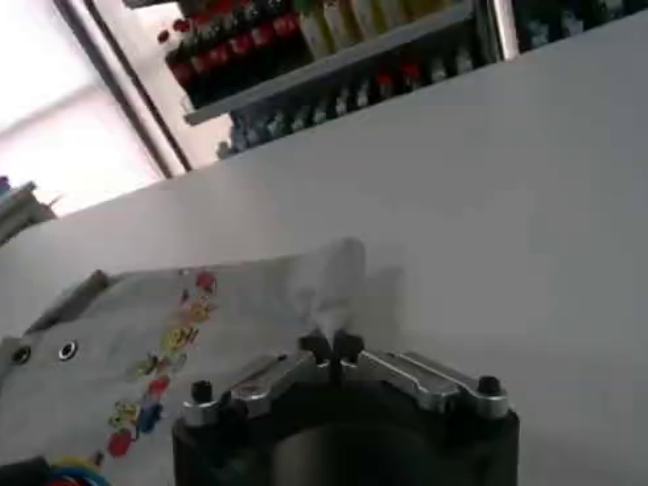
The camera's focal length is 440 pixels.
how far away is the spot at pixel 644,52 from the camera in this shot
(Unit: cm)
approximately 35.3 cm

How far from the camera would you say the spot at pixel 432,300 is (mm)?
approximately 230 mm

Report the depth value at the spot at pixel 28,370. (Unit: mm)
approximately 320 mm

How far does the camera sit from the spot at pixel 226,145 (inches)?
approximately 59.3 in

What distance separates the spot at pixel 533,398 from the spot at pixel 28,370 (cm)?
approximately 34.1 cm

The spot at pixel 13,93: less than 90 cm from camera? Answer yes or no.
no

